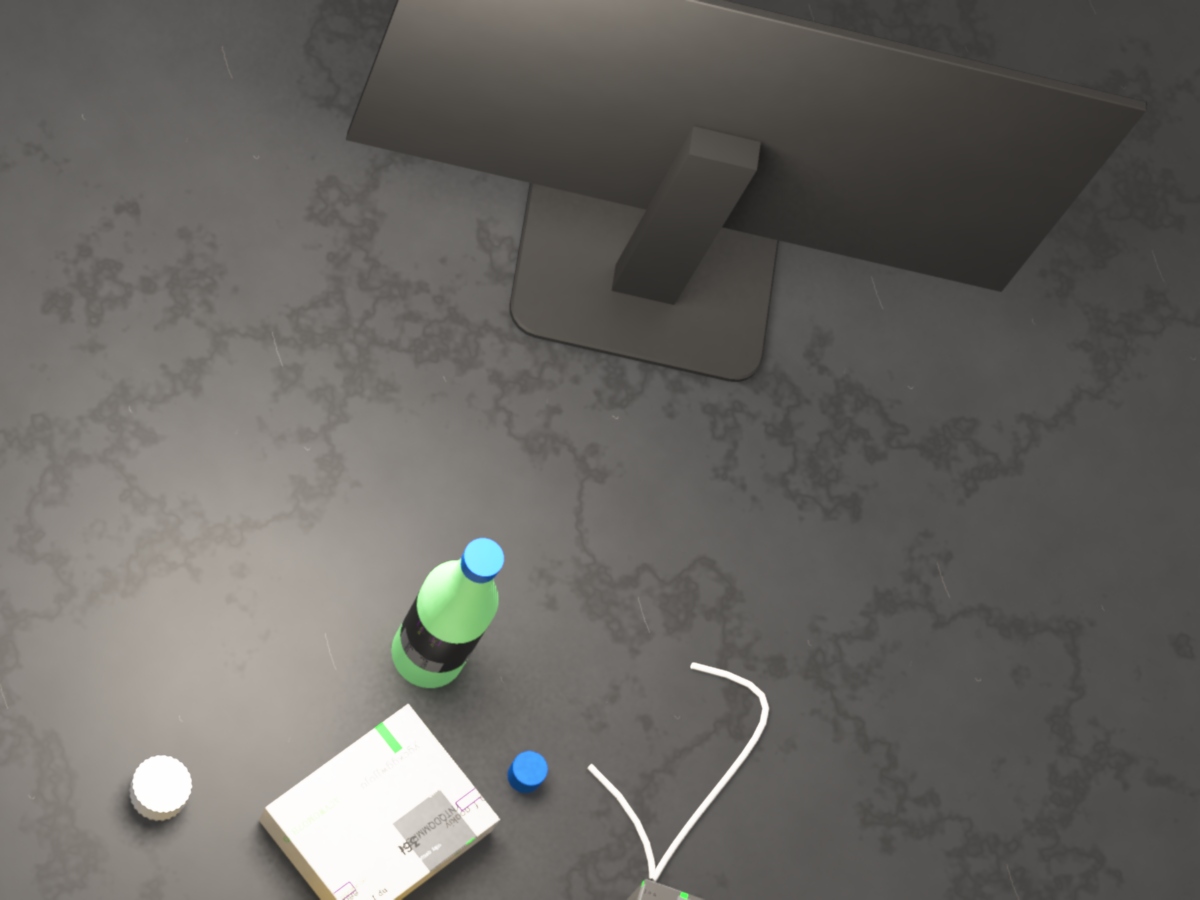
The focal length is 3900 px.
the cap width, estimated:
0.04 m
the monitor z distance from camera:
3.05 m
